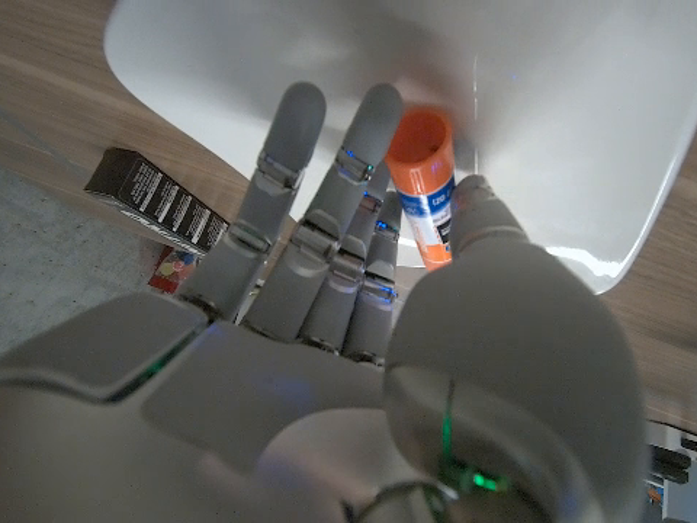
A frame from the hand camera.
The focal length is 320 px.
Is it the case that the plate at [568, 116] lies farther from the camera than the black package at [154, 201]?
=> no
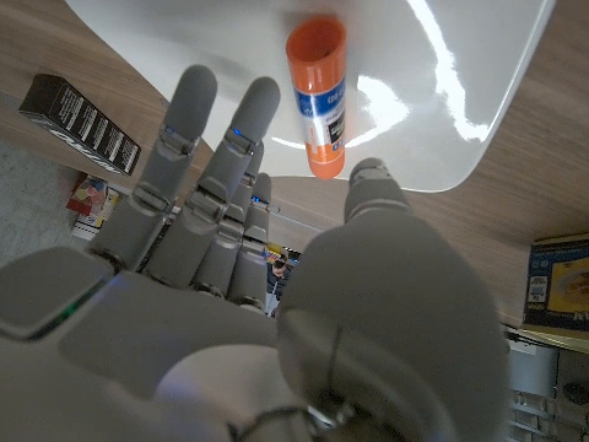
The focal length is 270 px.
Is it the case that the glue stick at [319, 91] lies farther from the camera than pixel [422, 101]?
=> no
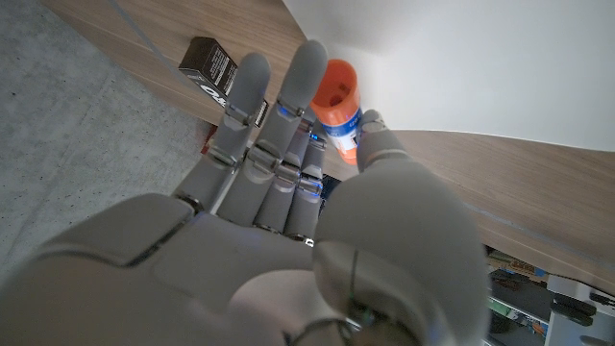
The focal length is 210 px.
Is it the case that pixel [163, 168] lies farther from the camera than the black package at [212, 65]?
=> yes
